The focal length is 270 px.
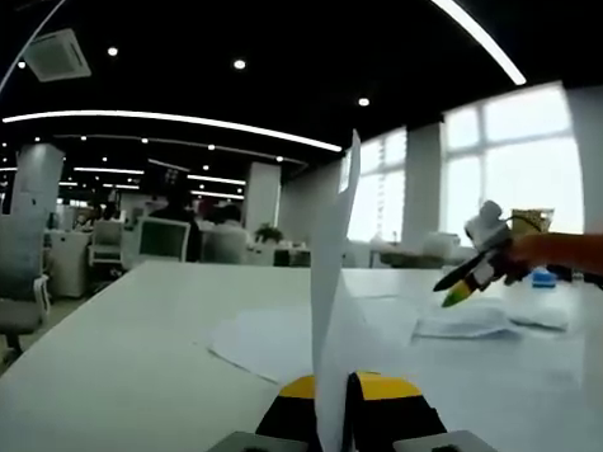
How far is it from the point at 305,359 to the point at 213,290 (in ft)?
1.17

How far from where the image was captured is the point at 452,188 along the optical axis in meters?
2.80

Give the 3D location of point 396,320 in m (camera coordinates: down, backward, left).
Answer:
(0.152, -0.392, -0.151)

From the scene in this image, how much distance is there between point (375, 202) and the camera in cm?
412.4

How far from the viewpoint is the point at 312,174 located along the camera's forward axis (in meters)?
6.26

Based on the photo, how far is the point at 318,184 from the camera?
234.85 inches

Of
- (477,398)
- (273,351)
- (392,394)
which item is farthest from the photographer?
(273,351)

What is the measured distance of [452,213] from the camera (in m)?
2.77

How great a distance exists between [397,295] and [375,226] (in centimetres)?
353.4

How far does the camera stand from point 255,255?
320.1 cm

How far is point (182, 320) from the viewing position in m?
0.33

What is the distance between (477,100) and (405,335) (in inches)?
131.87

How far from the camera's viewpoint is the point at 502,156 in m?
2.20

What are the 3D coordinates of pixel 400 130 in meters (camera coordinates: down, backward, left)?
(-1.513, -3.755, -1.477)

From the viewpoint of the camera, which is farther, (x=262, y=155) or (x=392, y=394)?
(x=262, y=155)

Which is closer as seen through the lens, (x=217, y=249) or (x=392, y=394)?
(x=392, y=394)

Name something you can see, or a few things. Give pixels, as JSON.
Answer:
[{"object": "single sheet", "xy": [333, 283]}, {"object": "human forearm", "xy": [587, 252]}]

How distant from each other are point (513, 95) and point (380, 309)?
10.283 ft
